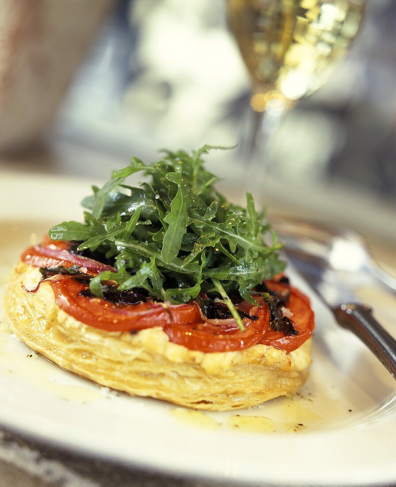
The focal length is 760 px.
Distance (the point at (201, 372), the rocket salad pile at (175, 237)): 0.05 m
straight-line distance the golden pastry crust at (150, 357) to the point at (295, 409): 0.07 m
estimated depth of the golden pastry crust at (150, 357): 0.28 m
